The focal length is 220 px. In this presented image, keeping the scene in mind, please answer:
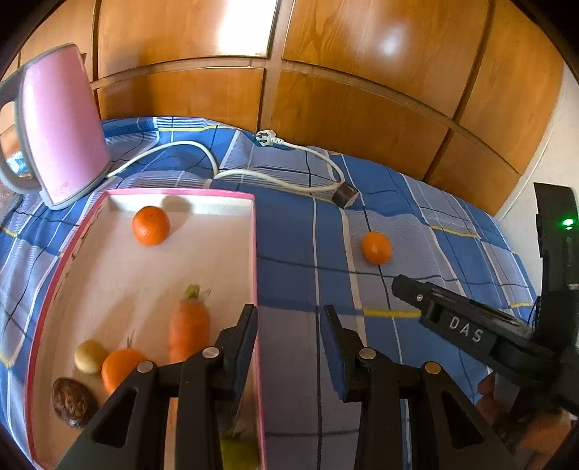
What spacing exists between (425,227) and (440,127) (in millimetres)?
250

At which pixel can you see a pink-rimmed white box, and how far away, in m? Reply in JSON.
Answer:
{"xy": [250, 253], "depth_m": 0.188}

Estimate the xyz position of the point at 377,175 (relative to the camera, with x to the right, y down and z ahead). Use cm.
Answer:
(16.1, -13.6, 35.7)

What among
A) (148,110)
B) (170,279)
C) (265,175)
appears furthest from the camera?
(148,110)

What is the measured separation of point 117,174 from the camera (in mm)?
251

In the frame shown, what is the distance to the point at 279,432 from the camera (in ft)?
0.382

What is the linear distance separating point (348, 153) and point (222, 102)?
26.3cm

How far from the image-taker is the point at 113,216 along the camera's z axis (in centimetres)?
20.0

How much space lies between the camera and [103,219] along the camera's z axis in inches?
7.39

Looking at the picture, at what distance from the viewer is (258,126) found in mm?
368

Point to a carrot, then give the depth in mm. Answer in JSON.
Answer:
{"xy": [189, 325], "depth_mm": 130}

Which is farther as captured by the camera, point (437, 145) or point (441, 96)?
point (437, 145)

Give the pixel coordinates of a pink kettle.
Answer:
(60,127)

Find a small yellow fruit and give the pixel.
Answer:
(91,356)

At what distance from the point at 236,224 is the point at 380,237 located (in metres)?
0.156

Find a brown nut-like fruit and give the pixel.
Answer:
(74, 401)

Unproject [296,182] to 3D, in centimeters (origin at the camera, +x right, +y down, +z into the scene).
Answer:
(1.2, -9.5, 29.2)

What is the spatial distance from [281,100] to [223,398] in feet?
1.355

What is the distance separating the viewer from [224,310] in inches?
6.66

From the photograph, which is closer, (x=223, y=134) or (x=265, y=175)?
(x=265, y=175)

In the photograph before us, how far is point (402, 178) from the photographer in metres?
0.381

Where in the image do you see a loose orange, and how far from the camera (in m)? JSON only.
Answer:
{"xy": [376, 247], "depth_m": 0.224}

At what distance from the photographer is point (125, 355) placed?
0.328 feet
